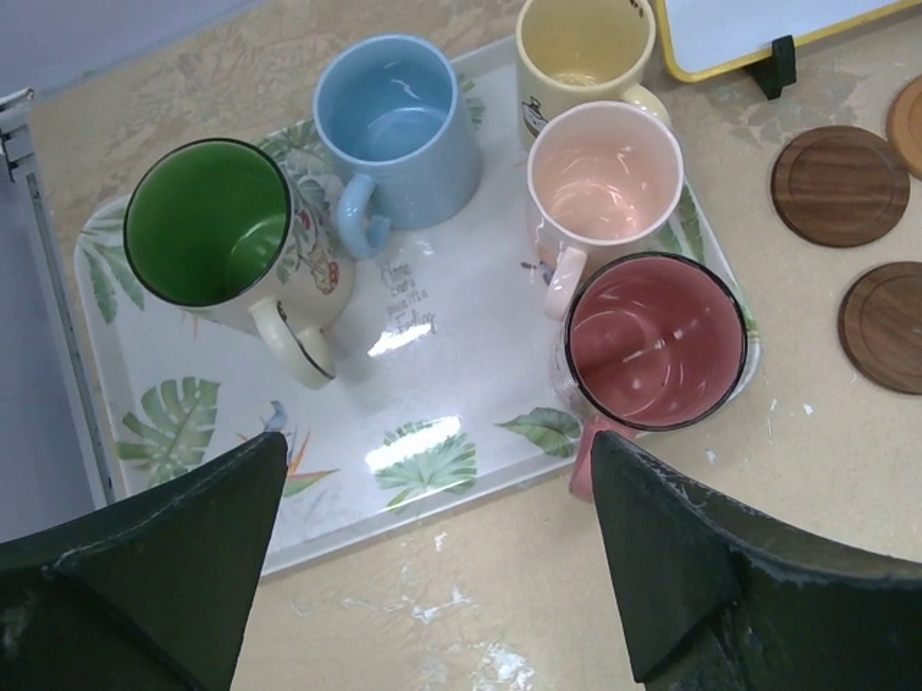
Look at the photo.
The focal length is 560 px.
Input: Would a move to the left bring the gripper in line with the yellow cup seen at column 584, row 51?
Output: no
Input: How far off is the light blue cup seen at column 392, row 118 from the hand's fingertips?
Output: approximately 34.2 centimetres
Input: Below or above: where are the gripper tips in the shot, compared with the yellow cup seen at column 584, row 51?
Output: below
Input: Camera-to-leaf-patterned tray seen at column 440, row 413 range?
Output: approximately 39.1 centimetres
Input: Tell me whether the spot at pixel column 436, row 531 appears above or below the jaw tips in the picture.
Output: below
